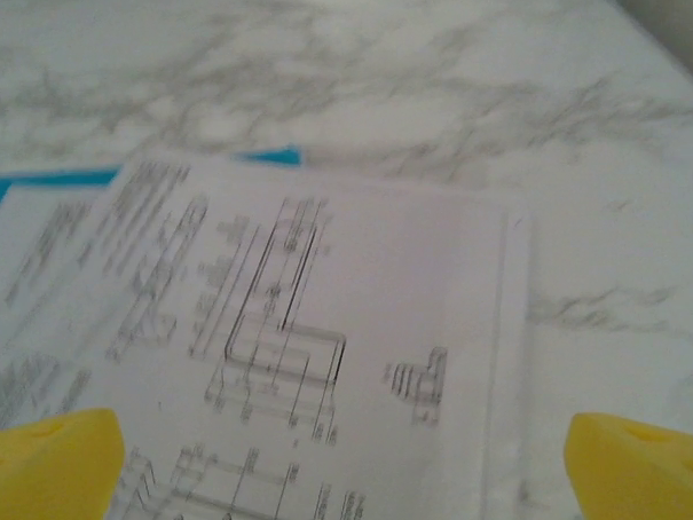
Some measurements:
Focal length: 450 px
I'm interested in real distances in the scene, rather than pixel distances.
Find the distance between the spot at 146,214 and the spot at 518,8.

317 mm

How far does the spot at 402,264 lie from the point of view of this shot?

207 mm

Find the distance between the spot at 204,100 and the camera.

279 mm

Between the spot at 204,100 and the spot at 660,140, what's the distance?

272 mm

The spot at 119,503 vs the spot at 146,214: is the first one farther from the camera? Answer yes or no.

no

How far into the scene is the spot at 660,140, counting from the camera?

259 mm

